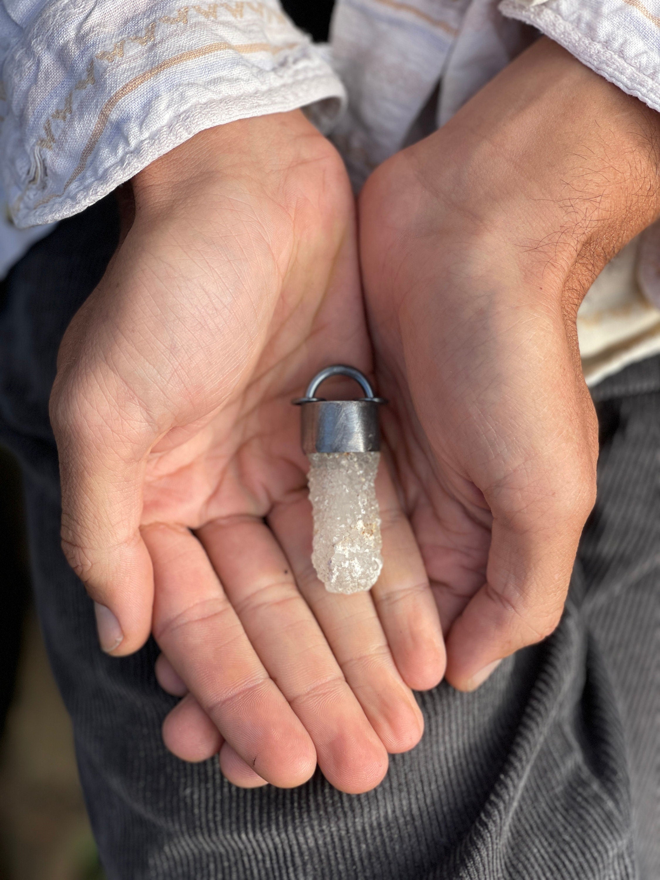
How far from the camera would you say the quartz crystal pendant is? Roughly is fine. About 10 inches
